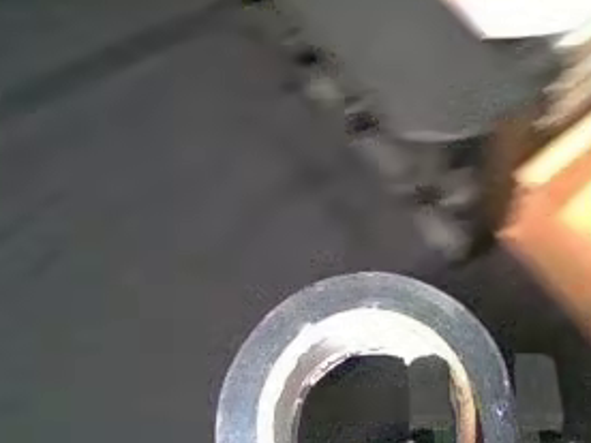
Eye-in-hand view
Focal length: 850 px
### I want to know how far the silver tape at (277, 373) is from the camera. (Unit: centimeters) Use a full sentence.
The distance between the camera and the silver tape at (277, 373) comes out to 19 cm.

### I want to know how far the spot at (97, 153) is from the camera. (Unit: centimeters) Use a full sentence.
The distance between the camera and the spot at (97, 153) comes out to 28 cm.

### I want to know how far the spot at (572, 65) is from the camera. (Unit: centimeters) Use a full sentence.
The distance between the camera and the spot at (572, 65) comes out to 19 cm.

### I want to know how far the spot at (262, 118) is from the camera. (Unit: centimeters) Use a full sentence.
The distance between the camera and the spot at (262, 118) comes out to 28 cm.

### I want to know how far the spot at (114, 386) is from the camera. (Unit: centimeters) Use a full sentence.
The distance between the camera and the spot at (114, 386) comes out to 25 cm.

